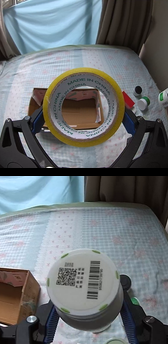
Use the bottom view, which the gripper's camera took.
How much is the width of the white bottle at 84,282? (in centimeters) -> 4.3 centimeters
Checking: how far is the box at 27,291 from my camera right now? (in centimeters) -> 33.6 centimeters
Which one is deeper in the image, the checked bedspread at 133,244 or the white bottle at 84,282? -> the checked bedspread
